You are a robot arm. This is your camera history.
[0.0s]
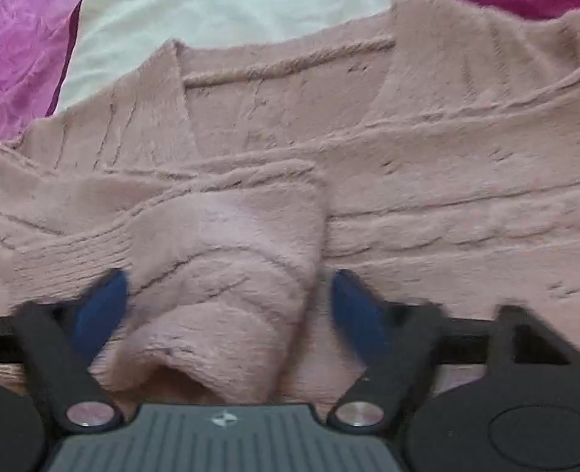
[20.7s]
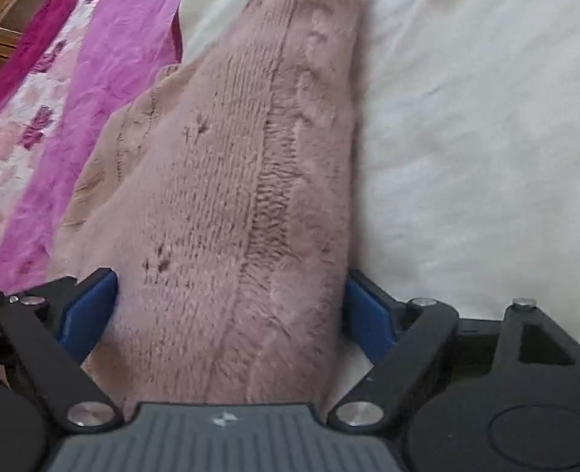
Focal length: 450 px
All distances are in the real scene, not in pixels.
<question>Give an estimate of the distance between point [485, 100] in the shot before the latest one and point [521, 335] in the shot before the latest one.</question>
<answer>14.2 centimetres</answer>
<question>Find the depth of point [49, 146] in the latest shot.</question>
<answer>60.1 centimetres</answer>
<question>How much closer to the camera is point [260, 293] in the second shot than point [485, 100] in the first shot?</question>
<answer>7.5 centimetres</answer>
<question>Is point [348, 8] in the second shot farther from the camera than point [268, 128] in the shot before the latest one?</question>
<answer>no</answer>
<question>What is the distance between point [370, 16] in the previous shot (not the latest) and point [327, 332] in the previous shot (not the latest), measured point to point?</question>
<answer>18.5 centimetres</answer>
